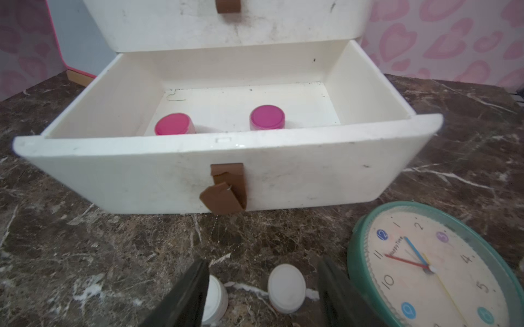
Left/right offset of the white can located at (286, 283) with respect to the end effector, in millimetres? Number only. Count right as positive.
+22
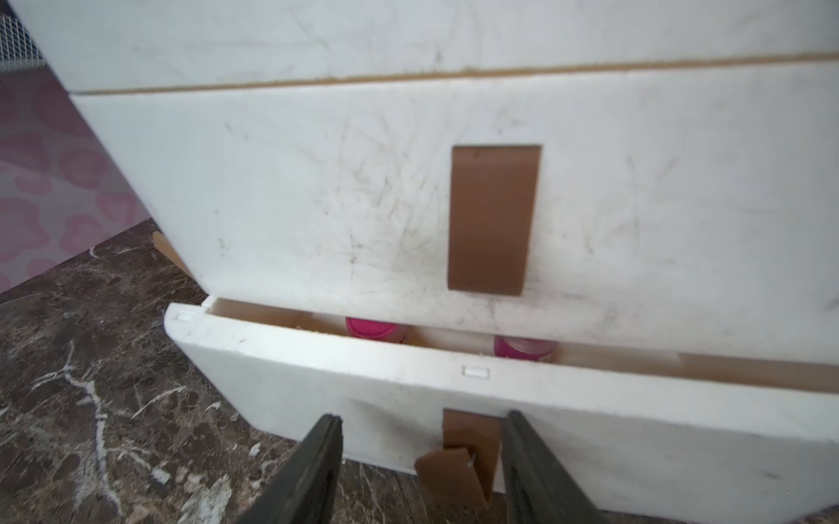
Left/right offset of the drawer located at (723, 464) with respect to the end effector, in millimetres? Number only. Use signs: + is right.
+103
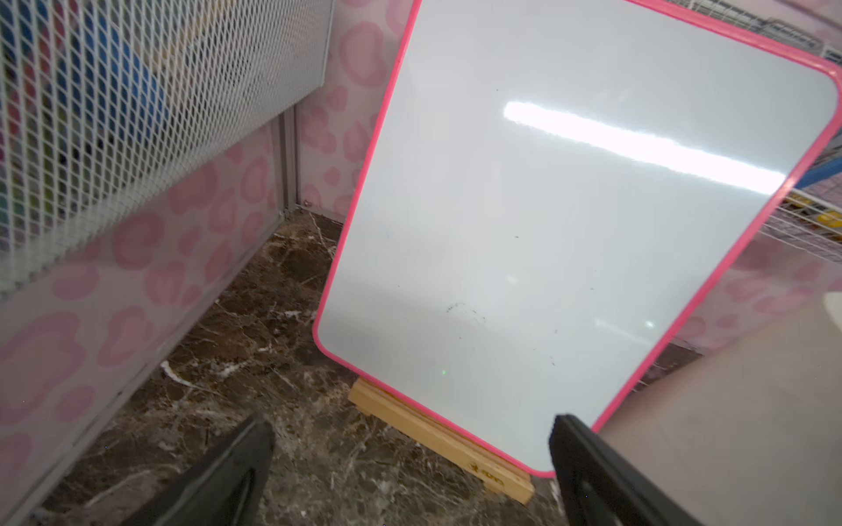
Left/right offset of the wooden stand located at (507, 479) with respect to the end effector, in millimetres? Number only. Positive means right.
+88
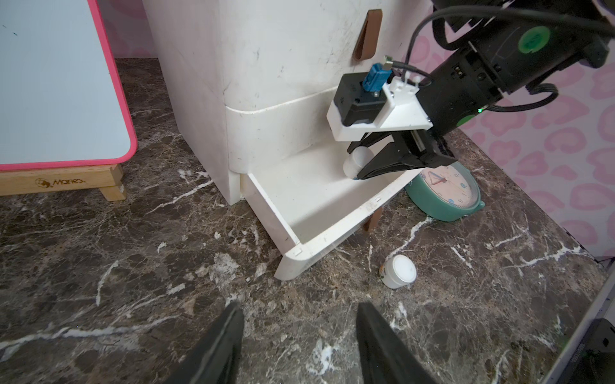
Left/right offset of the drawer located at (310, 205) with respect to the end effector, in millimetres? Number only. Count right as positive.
+15
